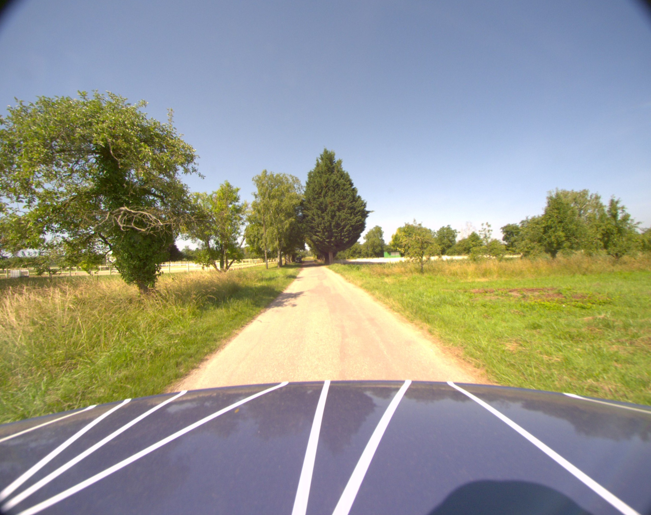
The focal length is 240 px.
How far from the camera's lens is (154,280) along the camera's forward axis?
751 centimetres

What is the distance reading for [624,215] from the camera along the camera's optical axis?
17.0 m

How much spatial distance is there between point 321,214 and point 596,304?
96.9 ft

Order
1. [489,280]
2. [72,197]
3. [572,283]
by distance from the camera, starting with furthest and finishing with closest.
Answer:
[489,280] → [572,283] → [72,197]

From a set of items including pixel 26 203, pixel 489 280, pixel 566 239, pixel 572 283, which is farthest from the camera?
pixel 566 239

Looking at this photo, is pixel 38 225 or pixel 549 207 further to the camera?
pixel 549 207

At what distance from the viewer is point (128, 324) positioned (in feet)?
20.0

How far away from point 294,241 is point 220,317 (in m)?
33.3

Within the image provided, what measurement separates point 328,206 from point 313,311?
29048 millimetres

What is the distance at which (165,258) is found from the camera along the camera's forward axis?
756 cm

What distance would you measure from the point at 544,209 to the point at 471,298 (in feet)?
46.6

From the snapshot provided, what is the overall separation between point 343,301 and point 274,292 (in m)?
3.85

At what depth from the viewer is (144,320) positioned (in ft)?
18.7

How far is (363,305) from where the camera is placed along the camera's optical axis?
316 inches

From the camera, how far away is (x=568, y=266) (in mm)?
14398

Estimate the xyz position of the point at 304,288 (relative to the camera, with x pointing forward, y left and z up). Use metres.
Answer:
(12.88, 1.13, -1.70)

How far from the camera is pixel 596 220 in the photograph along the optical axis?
17918 mm

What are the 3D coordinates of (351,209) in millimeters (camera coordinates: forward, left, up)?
(36455, -4053, 7364)

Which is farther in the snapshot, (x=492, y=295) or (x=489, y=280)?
(x=489, y=280)

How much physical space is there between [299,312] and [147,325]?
3853 mm

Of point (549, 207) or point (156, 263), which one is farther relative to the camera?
point (549, 207)

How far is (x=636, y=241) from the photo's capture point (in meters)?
16.3

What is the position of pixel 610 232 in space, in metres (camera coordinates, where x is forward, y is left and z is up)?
(16.72, -20.17, 1.74)
